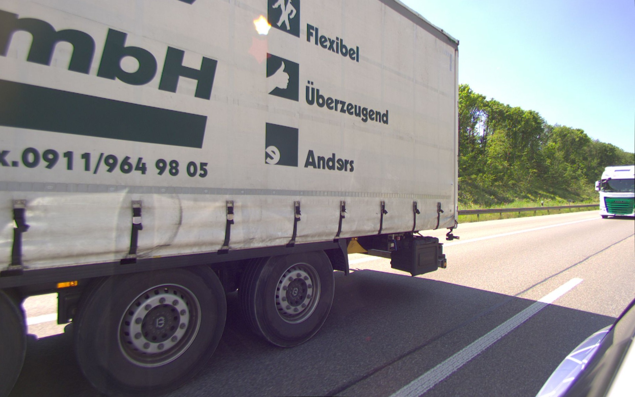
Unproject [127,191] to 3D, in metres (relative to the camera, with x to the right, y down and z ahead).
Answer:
(-1.26, -0.02, 2.22)

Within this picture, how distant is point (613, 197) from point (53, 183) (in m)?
33.0

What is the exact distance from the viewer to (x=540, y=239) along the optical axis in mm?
11693

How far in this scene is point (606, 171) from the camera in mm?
25146

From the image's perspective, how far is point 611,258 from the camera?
796cm

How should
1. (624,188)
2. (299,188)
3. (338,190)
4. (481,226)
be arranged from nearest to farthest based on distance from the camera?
(299,188) < (338,190) < (481,226) < (624,188)

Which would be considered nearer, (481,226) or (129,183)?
(129,183)

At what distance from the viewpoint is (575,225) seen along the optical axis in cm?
1772

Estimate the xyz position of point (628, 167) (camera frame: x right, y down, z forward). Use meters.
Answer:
(24.32, -2.05, 25.32)

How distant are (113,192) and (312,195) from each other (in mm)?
1762

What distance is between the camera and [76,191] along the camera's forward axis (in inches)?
81.8

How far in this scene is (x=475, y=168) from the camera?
77.6 metres

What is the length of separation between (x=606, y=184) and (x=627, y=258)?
23.5 m

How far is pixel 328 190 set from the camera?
330 cm

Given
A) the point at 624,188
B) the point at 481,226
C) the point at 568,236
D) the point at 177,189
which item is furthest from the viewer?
the point at 624,188

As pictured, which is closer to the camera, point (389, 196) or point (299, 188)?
point (299, 188)

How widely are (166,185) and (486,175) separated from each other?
260 feet

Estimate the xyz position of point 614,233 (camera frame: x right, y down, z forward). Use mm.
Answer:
(12740, 1575, 13860)

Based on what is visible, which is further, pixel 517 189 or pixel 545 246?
pixel 517 189

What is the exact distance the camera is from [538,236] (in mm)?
12464

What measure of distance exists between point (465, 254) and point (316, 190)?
6573 millimetres

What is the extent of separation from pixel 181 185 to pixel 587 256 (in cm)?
1005

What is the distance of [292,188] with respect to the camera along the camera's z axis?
3049 mm
